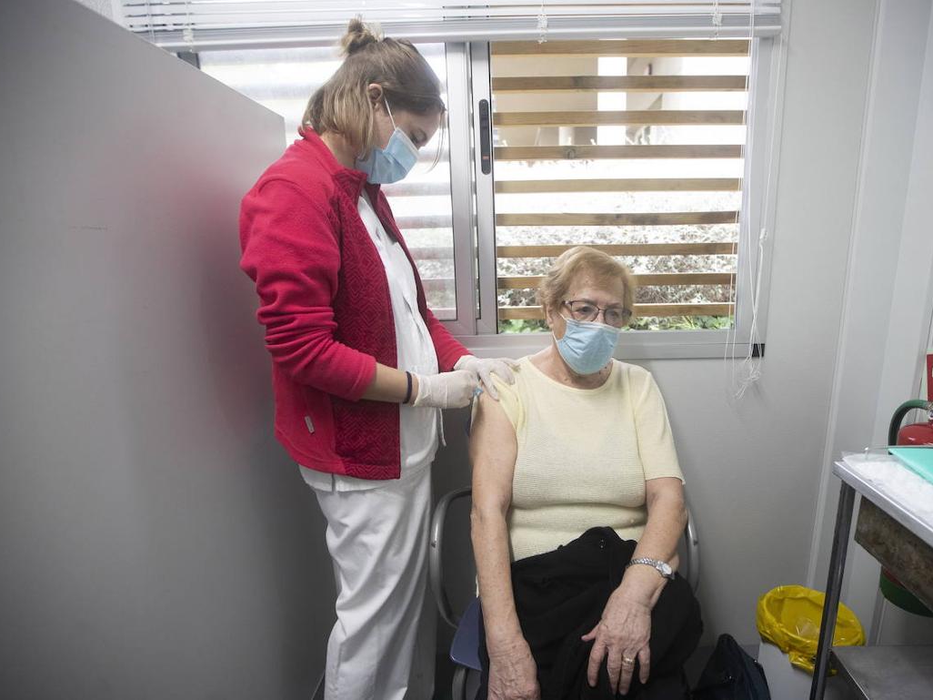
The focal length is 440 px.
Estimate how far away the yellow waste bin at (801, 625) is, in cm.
129.4
